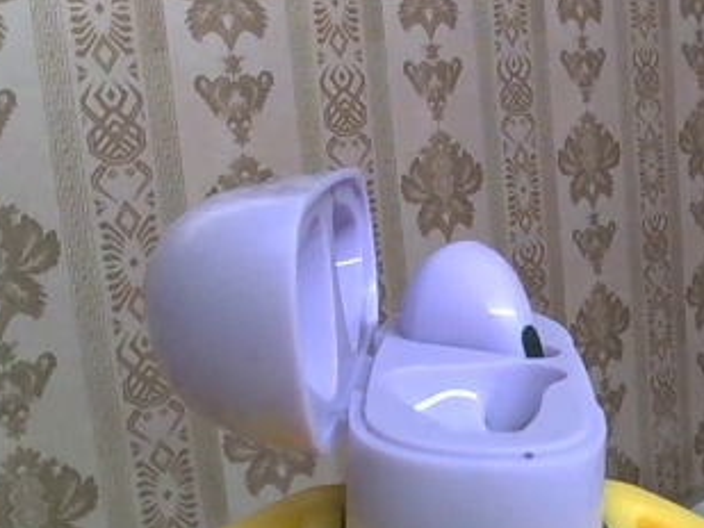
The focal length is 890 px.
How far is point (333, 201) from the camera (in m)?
0.09
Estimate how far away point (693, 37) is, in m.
0.75
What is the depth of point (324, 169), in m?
0.55
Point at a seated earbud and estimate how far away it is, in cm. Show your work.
Pixel: (468, 301)
Opposite edges: (411, 286), (528, 304)
Span in pixels = √((528 − 411)² + (304 − 286)²) = 118 px
Real span ≈ 1.2 cm
Depth = focal length × real span / span in pixels = 890 × 1.2 / 118 = 9.1 cm
